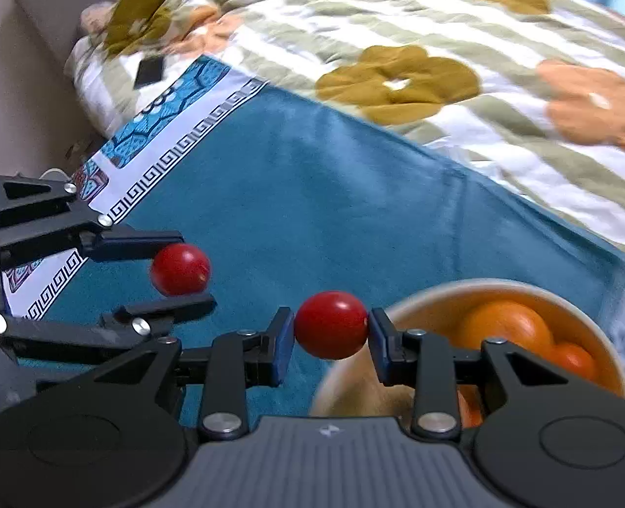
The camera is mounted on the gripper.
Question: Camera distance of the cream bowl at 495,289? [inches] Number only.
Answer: 7.8

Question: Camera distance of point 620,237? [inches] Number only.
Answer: 15.4

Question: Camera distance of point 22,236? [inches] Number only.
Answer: 4.7

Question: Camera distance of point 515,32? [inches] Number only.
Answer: 24.2

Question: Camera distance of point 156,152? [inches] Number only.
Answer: 14.3

